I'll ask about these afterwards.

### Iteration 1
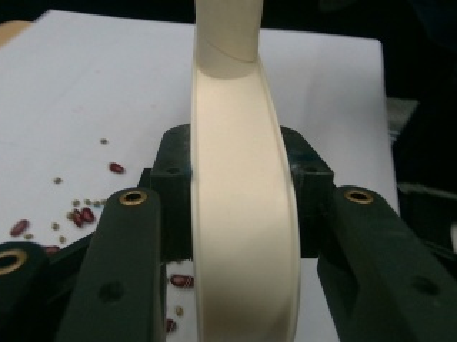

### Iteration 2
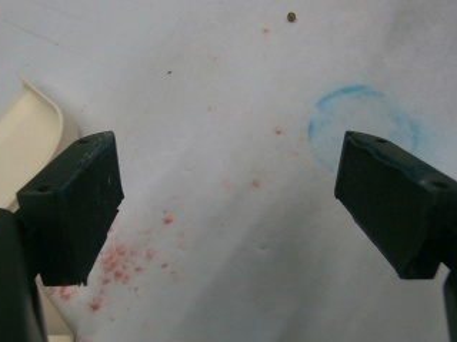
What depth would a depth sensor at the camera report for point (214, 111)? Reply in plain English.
From where the picture was taken, point (214, 111) is about 170 mm away.

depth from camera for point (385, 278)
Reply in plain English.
Point (385, 278) has a depth from the camera of 116 mm.

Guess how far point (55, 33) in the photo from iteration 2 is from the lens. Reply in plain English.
The estimated depth of point (55, 33) in the photo from iteration 2 from the camera is 253 mm.

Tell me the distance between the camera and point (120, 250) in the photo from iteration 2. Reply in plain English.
Point (120, 250) in the photo from iteration 2 lies at roughly 149 mm from the camera.

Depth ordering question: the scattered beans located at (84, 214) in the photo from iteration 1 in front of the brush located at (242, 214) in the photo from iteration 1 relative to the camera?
No.

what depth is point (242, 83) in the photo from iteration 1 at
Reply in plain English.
Judging by eye, point (242, 83) in the photo from iteration 1 is 110 mm from the camera.

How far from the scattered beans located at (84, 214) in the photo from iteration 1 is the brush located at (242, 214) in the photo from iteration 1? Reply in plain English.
In the real scene, the brush located at (242, 214) in the photo from iteration 1 and the scattered beans located at (84, 214) in the photo from iteration 1 are separated by 196 mm, point to point.

